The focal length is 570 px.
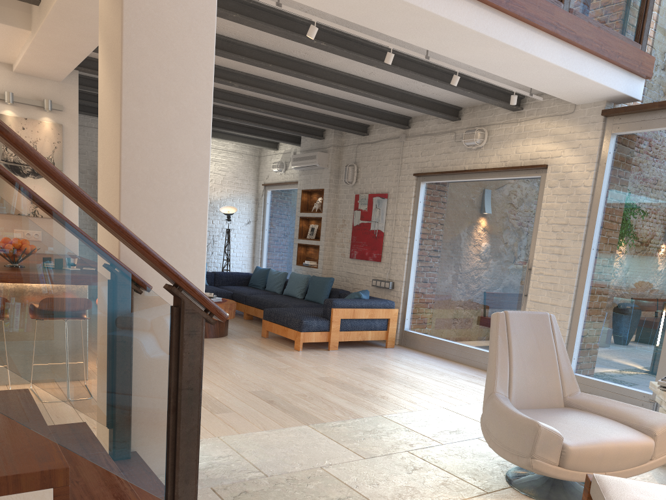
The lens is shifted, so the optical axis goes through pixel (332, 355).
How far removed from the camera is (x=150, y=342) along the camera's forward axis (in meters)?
1.96

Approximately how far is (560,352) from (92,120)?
28.3 ft

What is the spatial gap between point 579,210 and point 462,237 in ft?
5.36

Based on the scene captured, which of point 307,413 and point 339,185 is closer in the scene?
point 307,413

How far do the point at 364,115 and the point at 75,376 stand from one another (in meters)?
6.21

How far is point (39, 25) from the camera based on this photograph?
4327mm

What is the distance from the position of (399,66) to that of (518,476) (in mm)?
3794

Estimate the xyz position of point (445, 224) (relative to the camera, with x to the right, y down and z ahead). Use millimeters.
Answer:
(1438, -1666, 7227)

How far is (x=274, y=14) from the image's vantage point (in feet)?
14.4

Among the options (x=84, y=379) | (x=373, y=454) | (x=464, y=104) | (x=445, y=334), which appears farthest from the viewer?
(x=445, y=334)

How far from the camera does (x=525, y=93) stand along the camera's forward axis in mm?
5375

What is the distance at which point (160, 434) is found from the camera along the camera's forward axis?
2.05 metres

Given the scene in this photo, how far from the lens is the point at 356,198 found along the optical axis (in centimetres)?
850

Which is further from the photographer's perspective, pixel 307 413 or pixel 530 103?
pixel 530 103

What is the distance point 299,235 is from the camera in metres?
9.63

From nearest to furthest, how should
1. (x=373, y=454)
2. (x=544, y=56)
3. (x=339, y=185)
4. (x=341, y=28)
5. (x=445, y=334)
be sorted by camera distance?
(x=373, y=454) < (x=341, y=28) < (x=544, y=56) < (x=445, y=334) < (x=339, y=185)

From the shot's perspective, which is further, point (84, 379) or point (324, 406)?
point (324, 406)

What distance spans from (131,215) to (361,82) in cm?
413

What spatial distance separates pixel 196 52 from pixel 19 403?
1.92 metres

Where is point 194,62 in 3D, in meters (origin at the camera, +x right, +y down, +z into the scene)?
(-0.67, -1.42, 2.76)

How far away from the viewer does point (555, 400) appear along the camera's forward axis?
12.0 ft

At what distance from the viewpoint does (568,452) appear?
2935 millimetres

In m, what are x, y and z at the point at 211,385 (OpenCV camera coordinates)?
(-1.08, 0.26, 5.03)
